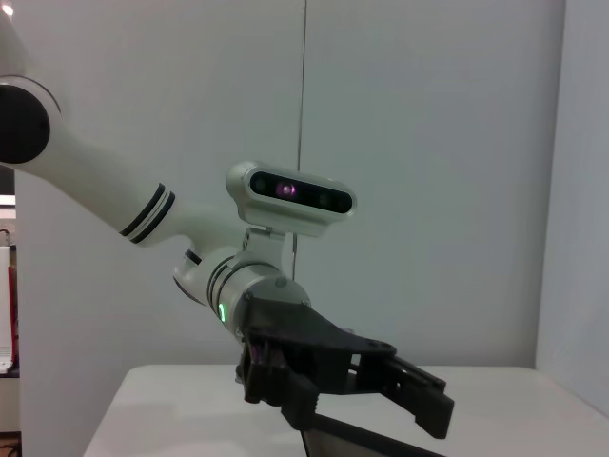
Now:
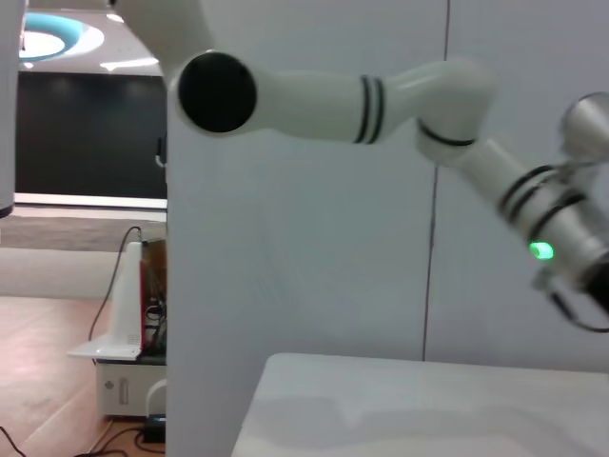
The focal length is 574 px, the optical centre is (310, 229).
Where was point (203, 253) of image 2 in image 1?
[52, 265]
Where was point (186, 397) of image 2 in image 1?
[42, 417]
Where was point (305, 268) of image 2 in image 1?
[166, 276]
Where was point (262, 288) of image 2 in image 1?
[120, 299]
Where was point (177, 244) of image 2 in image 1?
[22, 256]
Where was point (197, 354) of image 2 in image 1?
[51, 371]
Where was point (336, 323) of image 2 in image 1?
[201, 329]
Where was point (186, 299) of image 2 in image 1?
[35, 314]
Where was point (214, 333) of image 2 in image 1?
[69, 348]
